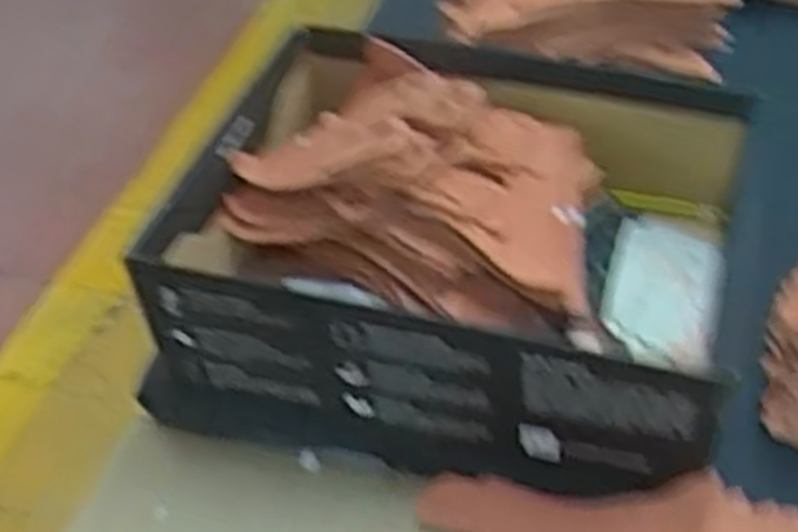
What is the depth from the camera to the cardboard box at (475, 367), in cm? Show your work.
Opposite edges: (143, 308), (725, 391)
True size across the view ≈ 37.8 cm
Apparent size = √((725 − 143)² + (391 − 308)²) = 588 px
Focal length ≈ 1060 px
Depth = focal length × true size / apparent size = 1060 × 37.8 / 588 = 68.1 cm
